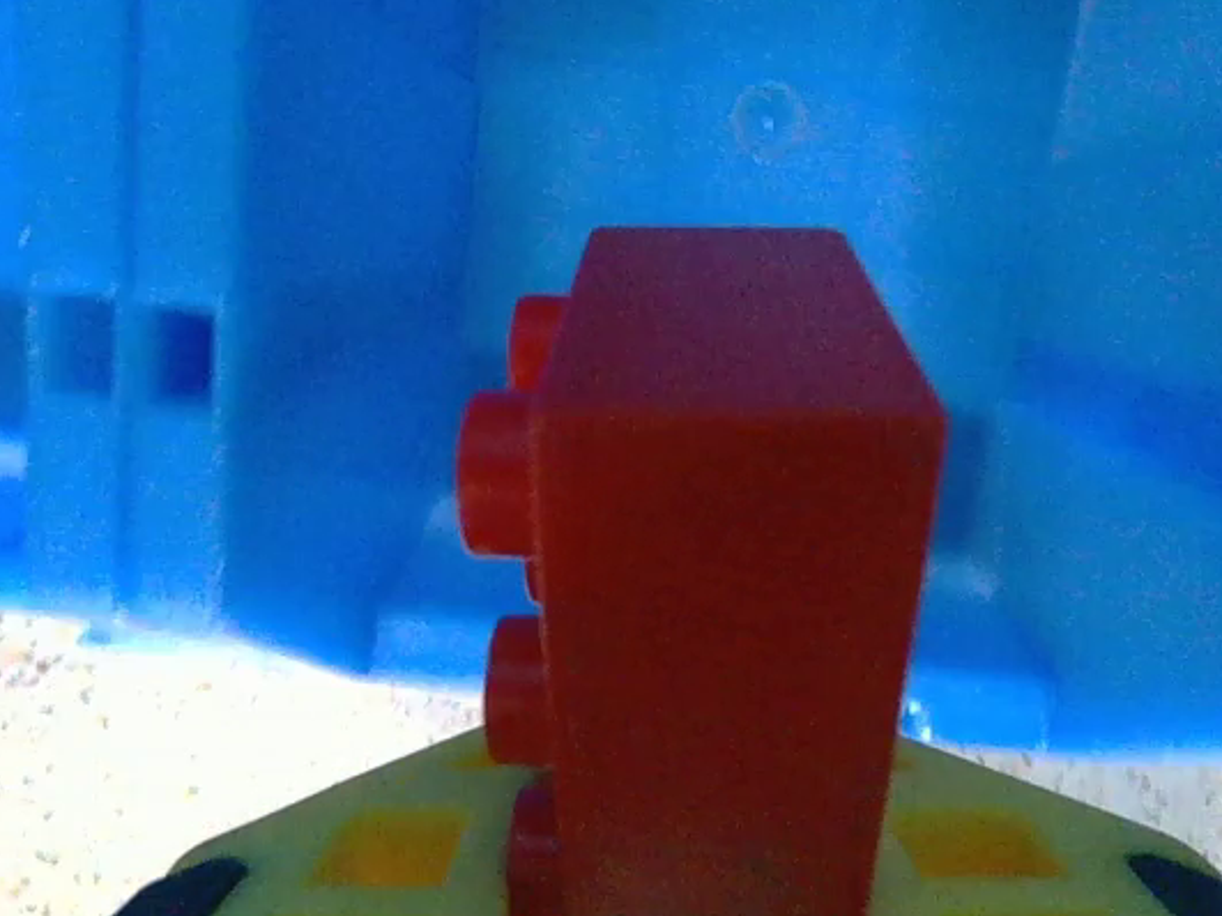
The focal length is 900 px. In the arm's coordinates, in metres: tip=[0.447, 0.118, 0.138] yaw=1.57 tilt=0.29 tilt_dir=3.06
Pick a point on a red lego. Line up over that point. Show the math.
Red lego: pixel (712, 463)
Spot straight below the gripper: (664, 487)
Offset right in the image ≈ 0.001 m
Offset up in the image ≈ 0.040 m
Image right, in the arm's axes = (cos(yaw), sin(yaw)) = (cos(1.57), sin(1.57)) = (0.001, 1.000)
Image up, in the arm's axes = (-sin(yaw), cos(yaw)) = (-1.000, 0.001)
Move = offset right * image right + offset up * image up = 0.001 * (0.001, 1.000) + 0.040 * (-1.000, 0.001) = (-0.040, 0.001) m
Goal = tip + move = (0.447, 0.118) + (-0.040, 0.001) = (0.407, 0.119) m
Distance to move = sqrt((-0.040)^2 + 0.001^2) = 0.040 m
Lined up before moving (within 0.02 m)? 0.040 >= 0.02, so no
